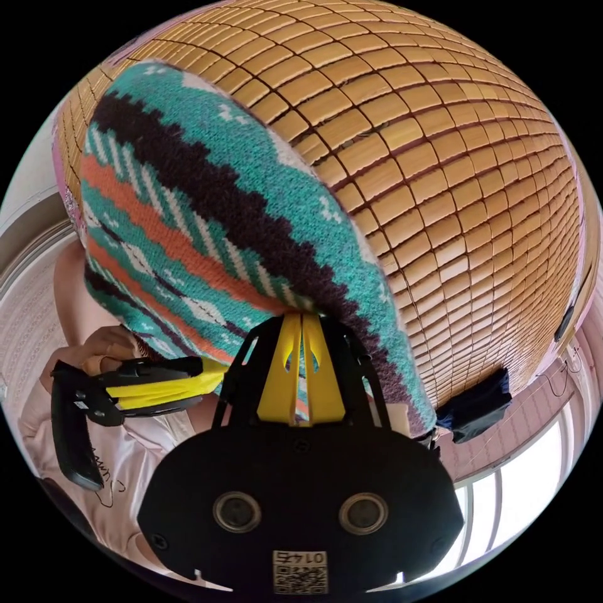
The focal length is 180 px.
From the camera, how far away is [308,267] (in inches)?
4.38

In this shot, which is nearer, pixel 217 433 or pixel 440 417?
pixel 217 433

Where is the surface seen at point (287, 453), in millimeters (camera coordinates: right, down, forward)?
(-5, 43, 41)

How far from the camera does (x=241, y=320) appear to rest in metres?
0.16

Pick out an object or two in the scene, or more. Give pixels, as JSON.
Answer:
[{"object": "sweater", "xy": [207, 213]}, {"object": "dark garment", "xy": [477, 402]}]

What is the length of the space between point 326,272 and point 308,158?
0.09 metres

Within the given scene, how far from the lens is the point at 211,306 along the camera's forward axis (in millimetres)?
152

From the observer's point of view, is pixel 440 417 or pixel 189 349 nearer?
pixel 189 349

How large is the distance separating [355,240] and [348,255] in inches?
0.46

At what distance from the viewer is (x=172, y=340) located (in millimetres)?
207

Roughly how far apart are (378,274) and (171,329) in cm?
24.4

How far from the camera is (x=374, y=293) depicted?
4.90 inches

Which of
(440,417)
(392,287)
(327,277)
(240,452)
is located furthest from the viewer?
(440,417)

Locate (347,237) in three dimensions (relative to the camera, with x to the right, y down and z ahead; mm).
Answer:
(28, -44, 104)

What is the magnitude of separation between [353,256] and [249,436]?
4.37 inches

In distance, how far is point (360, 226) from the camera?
0.445 ft

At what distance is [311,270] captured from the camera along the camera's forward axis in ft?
0.37

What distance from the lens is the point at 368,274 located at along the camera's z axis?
118 mm
